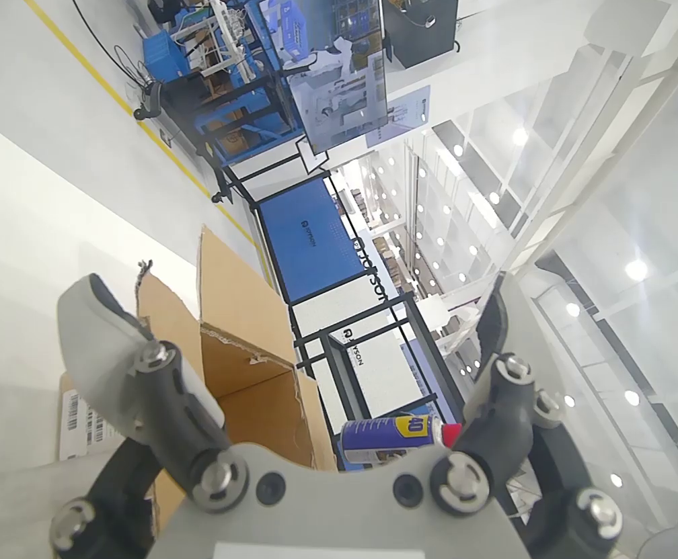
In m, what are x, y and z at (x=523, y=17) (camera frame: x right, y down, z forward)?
(2.133, -3.022, 3.369)

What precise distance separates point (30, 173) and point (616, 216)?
9.306 meters

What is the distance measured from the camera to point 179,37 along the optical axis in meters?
2.882

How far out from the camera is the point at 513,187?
7.580 m

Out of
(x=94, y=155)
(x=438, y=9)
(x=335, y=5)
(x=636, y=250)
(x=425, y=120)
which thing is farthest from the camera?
(x=636, y=250)

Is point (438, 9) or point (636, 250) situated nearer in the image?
point (438, 9)

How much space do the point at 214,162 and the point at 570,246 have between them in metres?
8.927

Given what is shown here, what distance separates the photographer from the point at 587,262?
7.970 m

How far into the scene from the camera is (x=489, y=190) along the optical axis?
7710 mm

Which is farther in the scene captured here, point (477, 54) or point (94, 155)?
point (477, 54)

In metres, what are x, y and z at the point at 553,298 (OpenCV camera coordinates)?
(5.874, 0.530, 8.631)

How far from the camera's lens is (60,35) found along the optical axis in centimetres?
157.6

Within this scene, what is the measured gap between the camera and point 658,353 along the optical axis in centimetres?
724.7

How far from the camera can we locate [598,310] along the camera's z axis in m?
8.245

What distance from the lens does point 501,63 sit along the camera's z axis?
3.635m

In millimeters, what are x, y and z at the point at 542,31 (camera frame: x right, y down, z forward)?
(2401, -2921, 3447)

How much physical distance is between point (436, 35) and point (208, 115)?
256.3 cm

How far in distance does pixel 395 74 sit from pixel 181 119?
2397mm

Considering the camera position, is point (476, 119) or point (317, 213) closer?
point (317, 213)

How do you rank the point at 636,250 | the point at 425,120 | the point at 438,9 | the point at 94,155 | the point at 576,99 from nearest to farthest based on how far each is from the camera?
the point at 94,155 → the point at 438,9 → the point at 425,120 → the point at 576,99 → the point at 636,250

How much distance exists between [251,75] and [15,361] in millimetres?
3109

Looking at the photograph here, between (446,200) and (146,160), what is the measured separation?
23.219 ft

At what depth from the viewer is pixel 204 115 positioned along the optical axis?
2.788 meters
